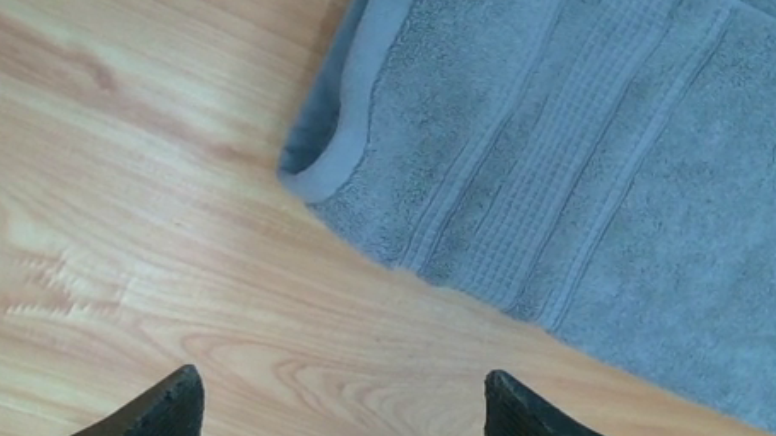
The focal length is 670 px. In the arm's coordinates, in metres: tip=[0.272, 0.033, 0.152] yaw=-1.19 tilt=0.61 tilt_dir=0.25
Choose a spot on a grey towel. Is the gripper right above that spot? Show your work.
Grey towel: at (592, 111)
Going straight down, the gripper lands at: (315, 257)
Offset right in the image ≈ 0.116 m
Offset up in the image ≈ 0.062 m
Image right, in the arm's axes = (cos(yaw), sin(yaw)) = (cos(-1.19), sin(-1.19)) = (0.372, -0.928)
Image up, in the arm's axes = (-sin(yaw), cos(yaw)) = (0.928, 0.372)
Move = offset right × image right + offset up × image up = 0.116 × (0.372, -0.928) + 0.062 × (0.928, 0.372) = (0.101, -0.085) m
New position = tip + move = (0.272, 0.033) + (0.101, -0.085) = (0.373, -0.052) m
Distance to move = √(0.101² + (-0.085)²) = 0.132 m
Lined up (within 0.02 m)? 0.132 ≥ 0.02, so no
